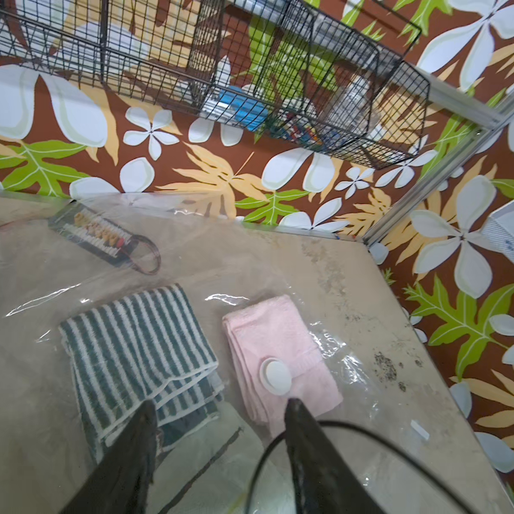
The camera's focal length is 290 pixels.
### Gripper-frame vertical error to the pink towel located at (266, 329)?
down by 25.2 cm

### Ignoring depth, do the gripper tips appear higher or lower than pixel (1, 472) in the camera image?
higher

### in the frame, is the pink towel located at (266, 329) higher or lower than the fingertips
higher

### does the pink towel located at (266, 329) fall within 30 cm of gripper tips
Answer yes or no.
no

